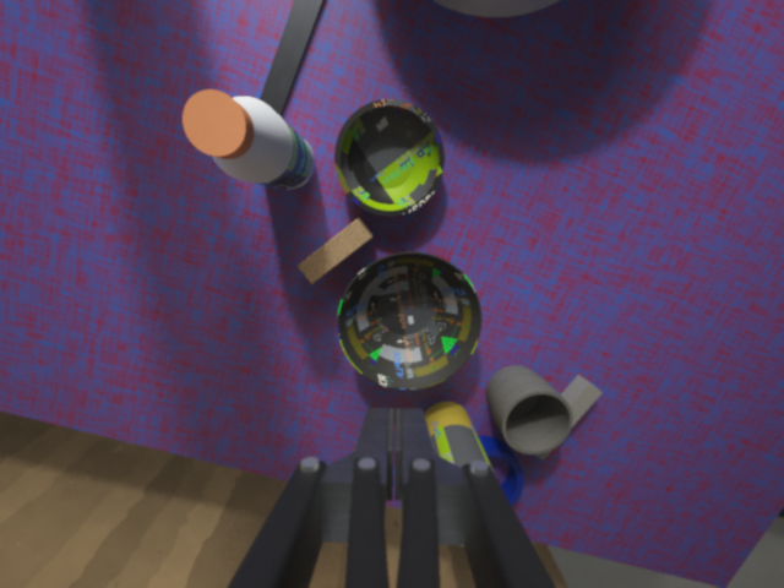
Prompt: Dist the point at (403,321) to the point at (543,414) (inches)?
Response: 7.0

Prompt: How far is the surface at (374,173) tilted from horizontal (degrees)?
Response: 1

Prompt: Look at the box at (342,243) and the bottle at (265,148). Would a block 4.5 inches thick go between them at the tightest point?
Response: No

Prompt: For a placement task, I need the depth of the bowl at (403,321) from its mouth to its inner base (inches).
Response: 1.9

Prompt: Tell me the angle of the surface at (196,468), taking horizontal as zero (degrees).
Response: 90

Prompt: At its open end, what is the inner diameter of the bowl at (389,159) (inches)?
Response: 3.3

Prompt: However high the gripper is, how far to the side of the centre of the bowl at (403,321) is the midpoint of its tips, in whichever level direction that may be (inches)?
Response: 1.2

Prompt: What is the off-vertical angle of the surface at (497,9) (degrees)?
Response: 1

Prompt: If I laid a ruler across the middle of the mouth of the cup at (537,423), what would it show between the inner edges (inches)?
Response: 2.4

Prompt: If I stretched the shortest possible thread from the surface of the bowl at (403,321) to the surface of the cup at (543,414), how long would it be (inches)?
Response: 2.3

